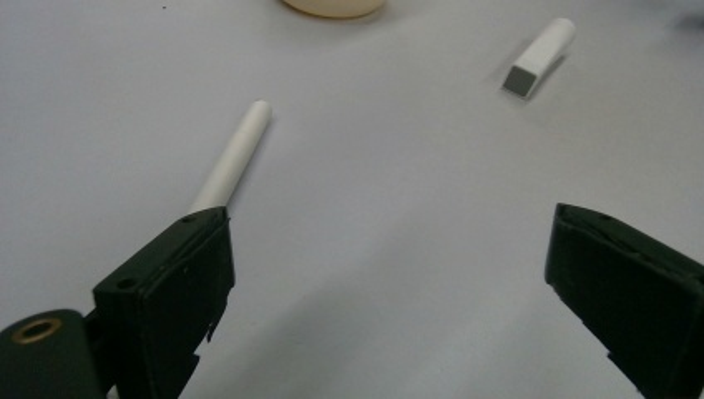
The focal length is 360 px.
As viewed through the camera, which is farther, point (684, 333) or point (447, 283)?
point (447, 283)

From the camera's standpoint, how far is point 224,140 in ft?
0.63

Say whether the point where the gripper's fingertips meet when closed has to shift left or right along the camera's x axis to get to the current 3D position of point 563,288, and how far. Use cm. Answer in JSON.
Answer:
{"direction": "right", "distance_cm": 4.1}

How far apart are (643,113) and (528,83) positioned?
0.304ft

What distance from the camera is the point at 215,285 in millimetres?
83

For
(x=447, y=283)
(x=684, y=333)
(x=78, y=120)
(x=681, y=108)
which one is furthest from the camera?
(x=681, y=108)

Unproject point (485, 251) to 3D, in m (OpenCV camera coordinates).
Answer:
(0.062, 0.024, 0.168)

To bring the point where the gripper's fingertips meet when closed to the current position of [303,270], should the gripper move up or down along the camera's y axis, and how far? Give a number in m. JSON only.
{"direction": "down", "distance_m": 0.022}

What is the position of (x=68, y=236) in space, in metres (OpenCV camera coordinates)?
(-0.118, 0.015, 0.149)

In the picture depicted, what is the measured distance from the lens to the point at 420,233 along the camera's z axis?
171 mm

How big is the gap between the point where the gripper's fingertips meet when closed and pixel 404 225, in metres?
0.06

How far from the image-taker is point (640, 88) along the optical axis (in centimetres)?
27.4

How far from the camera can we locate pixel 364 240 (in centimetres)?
16.5

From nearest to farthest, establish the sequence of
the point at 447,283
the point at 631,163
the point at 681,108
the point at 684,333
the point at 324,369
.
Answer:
the point at 684,333, the point at 324,369, the point at 447,283, the point at 631,163, the point at 681,108

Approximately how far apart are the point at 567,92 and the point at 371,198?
18.4 cm

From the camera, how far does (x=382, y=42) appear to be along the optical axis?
0.894 feet

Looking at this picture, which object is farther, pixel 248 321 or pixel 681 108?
pixel 681 108

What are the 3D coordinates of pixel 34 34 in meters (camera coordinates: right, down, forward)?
(-0.203, -0.105, 0.228)

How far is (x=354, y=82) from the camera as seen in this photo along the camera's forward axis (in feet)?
0.78

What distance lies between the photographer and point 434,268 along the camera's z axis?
160 mm

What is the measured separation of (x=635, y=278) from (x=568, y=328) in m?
0.10

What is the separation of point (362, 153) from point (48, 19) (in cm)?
23.4

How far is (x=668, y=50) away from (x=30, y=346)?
450 millimetres

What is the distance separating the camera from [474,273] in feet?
0.53

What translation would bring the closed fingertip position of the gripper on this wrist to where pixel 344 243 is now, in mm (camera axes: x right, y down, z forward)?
(-13, 12, 49)

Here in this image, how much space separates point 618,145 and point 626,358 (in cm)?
20.7

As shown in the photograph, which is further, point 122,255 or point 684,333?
point 122,255
